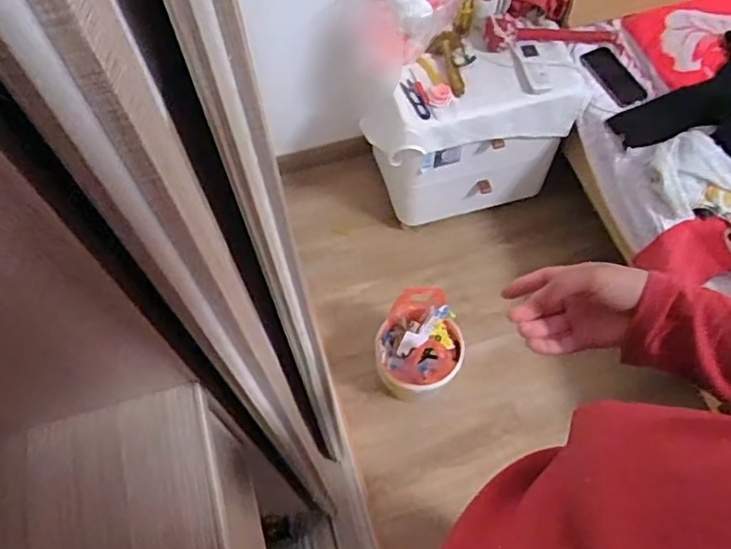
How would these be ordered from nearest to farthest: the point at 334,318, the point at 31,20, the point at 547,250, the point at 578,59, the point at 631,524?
the point at 31,20 < the point at 631,524 < the point at 578,59 < the point at 334,318 < the point at 547,250

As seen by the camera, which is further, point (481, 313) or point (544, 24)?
point (481, 313)

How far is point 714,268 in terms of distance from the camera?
117.0 centimetres

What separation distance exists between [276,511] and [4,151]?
3.400 ft

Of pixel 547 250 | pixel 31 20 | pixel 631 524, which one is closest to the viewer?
pixel 31 20

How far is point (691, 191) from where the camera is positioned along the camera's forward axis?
1.21 m

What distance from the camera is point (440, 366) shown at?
4.329ft

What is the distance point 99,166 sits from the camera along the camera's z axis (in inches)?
7.76

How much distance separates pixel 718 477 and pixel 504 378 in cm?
124.2

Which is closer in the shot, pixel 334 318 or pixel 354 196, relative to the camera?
pixel 334 318

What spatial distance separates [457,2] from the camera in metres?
1.33

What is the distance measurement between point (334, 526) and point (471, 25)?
3.700 ft

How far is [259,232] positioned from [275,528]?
84.5 centimetres

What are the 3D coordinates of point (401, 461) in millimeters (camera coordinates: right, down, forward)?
(83, 437, 1394)

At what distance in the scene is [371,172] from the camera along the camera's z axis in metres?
1.79

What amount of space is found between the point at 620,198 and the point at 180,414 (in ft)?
3.74

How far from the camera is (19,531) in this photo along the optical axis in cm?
39.4

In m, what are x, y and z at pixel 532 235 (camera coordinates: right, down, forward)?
(0.486, -0.114, 1.746)

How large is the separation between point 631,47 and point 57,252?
1.46m

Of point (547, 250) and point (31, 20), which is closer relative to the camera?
point (31, 20)

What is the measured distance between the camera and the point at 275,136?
166.1 centimetres

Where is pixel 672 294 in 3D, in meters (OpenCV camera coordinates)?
(0.231, 0.015, 0.451)

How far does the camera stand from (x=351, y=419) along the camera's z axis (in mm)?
1435
